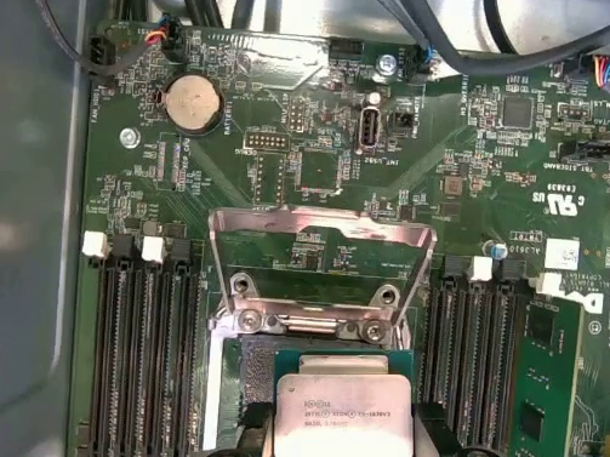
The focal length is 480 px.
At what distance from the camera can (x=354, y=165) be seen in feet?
0.601

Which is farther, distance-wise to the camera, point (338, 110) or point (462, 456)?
point (338, 110)

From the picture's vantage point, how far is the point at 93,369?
0.603 feet

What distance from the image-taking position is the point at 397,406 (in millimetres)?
151

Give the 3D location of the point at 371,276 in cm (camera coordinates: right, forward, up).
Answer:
(2.6, 18.3, -1.9)

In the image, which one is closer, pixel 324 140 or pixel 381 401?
pixel 381 401

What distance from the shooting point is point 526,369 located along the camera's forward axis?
0.170 m

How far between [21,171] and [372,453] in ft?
0.457

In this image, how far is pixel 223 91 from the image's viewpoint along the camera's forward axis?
0.184 meters

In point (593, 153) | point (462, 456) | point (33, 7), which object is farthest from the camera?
point (593, 153)

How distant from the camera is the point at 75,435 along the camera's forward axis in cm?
18.5

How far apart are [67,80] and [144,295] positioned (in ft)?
0.268

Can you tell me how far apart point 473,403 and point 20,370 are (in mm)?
160

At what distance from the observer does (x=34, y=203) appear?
0.159 meters

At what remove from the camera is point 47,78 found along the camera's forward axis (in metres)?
0.160

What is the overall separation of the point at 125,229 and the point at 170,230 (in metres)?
0.017

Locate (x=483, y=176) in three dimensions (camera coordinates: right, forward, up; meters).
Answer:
(0.068, 0.183, 0.020)

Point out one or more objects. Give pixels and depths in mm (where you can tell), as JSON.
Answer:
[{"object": "grey wall", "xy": [6, 243], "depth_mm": 145}, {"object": "cover", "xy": [321, 221]}, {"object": "cpu", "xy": [345, 435], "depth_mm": 148}]
